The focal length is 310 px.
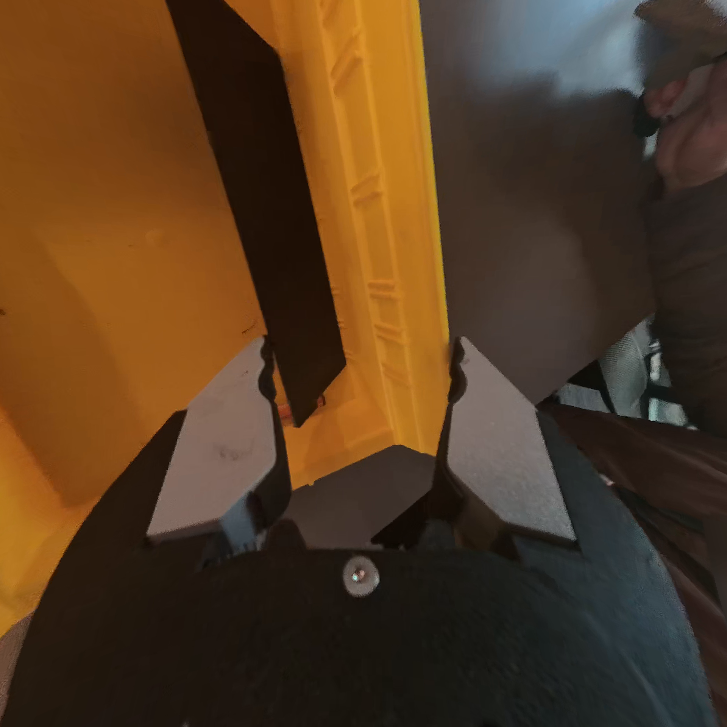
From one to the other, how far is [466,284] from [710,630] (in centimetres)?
38.7

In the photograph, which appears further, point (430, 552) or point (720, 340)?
point (720, 340)

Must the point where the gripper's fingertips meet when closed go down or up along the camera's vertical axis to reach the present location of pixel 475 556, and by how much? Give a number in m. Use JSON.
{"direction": "down", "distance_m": 0.047}

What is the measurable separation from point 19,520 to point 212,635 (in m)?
0.17

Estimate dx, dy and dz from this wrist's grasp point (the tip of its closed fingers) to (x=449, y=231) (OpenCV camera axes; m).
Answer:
(0.068, -0.090, 0.089)

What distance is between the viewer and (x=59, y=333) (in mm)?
152

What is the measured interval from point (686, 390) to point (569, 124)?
425 mm

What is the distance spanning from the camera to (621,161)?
30.6cm

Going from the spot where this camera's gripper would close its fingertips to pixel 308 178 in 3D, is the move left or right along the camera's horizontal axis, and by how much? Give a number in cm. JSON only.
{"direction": "left", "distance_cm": 3.1}

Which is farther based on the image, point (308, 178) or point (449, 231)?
point (449, 231)

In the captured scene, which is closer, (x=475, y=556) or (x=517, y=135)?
(x=475, y=556)

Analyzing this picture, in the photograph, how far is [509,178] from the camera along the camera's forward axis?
254mm

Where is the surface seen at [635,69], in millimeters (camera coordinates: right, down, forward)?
(254, -274, 285)

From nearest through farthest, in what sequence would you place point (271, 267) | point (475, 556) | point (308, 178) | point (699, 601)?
point (475, 556)
point (271, 267)
point (308, 178)
point (699, 601)

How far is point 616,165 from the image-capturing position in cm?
30.4

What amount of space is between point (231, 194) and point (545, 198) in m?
0.28

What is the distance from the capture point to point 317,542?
25.5 cm

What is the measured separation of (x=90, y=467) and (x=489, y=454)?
0.21 m

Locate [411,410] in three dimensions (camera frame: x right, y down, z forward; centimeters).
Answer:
(2.7, 2.6, 16.8)

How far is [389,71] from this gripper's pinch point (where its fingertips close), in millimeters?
99

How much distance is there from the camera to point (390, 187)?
0.404 ft

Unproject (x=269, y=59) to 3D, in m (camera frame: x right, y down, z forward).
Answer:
(-0.044, -0.144, 0.144)

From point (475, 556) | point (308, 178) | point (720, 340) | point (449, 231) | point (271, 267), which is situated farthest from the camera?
point (720, 340)

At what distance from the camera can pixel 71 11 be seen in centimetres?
13.0

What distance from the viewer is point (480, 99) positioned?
226mm

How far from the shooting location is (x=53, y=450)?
16.1 centimetres

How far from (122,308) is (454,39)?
0.894 feet
